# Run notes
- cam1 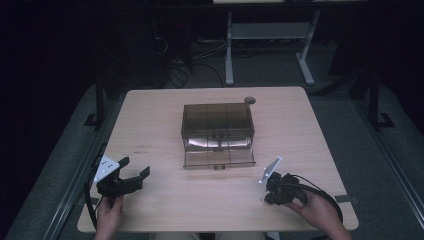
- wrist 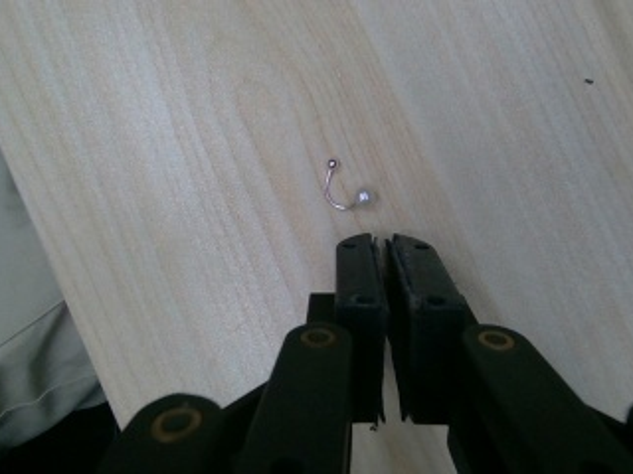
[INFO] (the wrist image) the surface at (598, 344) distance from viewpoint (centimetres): 11
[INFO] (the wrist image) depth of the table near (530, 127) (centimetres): 11
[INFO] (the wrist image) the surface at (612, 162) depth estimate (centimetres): 10
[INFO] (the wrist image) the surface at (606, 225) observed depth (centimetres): 10
